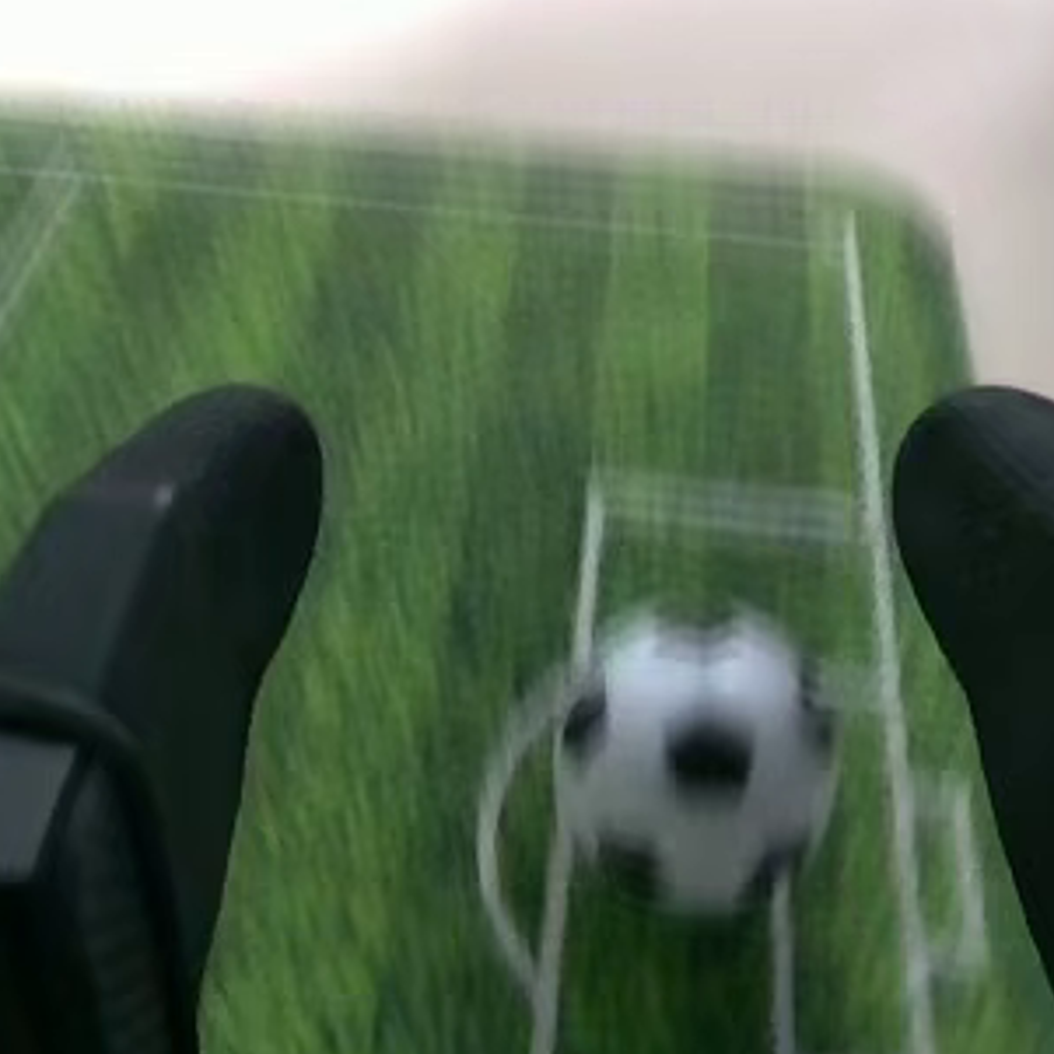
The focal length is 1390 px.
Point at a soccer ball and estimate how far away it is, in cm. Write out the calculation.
Pixel: (698, 730)
Opposite edges: (555, 763), (835, 763)
Size in the image = 835 - 555 = 280 px
Actual size ≈ 2.4 cm
Distance = focal length * actual size / size in the image = 1390 * 2.4 / 280 = 11.9 cm
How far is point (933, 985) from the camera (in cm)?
11.4
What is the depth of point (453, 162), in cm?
20.3
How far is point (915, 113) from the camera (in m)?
0.211
